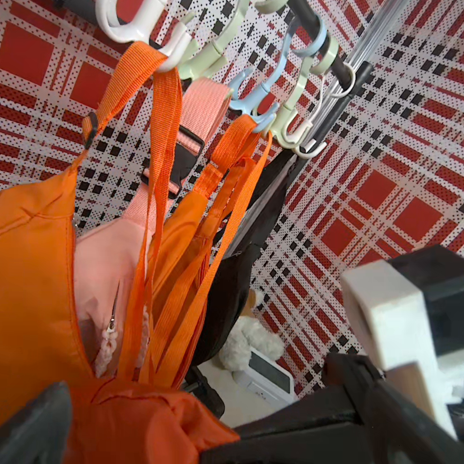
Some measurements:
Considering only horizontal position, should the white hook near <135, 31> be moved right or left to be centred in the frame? right
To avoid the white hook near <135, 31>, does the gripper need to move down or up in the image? down
